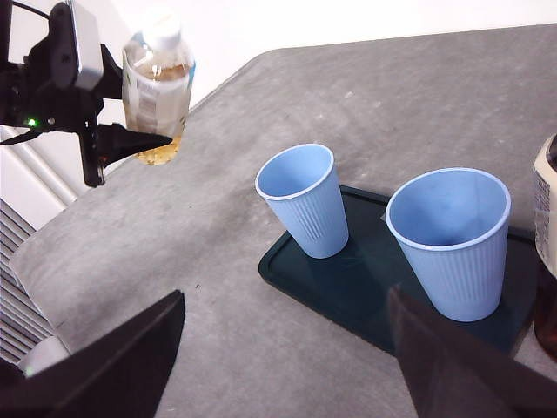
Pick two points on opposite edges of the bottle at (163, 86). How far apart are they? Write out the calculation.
Actual size ≈ 6.0 cm
Edge pixels: (123, 86), (191, 87)
Size in the image = sqrt((191 - 123)^2 + (87 - 86)^2) = 68 px
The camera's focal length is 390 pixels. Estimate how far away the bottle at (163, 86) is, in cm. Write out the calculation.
Distance from the camera = focal length * actual size / size in the image = 390 * 6.0 / 68 = 34.4 cm
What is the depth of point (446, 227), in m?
0.329
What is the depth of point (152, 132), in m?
0.396
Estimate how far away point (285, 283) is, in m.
0.411
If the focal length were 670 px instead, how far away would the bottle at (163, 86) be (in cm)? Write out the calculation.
Distance from the camera = focal length * actual size / size in the image = 670 * 6.0 / 68 = 59.1 cm
